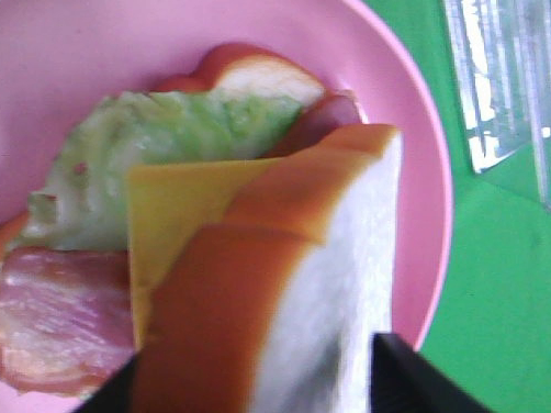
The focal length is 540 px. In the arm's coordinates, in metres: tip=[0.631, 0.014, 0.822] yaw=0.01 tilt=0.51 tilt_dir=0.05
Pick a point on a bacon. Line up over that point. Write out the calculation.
Bacon: pixel (59, 314)
Going straight down, the gripper lands at: (150, 247)
Gap right in the picture: about -0.035 m
Gap up in the picture: about -0.004 m
Picture right, in the arm's axes = (cos(yaw), sin(yaw)) = (cos(0.01), sin(0.01)) = (1.000, 0.010)
Picture up, in the arm's axes = (-sin(yaw), cos(yaw)) = (-0.010, 1.000)
Move = gap right * picture right + gap up * picture up = -0.035 * (1.000, 0.010) + (-0.004) * (-0.010, 1.000) = (-0.035, -0.004) m
Target = tip + move = (0.631, 0.014) + (-0.035, -0.004) = (0.596, 0.010) m
Distance to move = sqrt((-0.035)^2 + (-0.004)^2) = 0.035 m
Lined up before the move (within 0.02 m)? 0.035 >= 0.02, so no
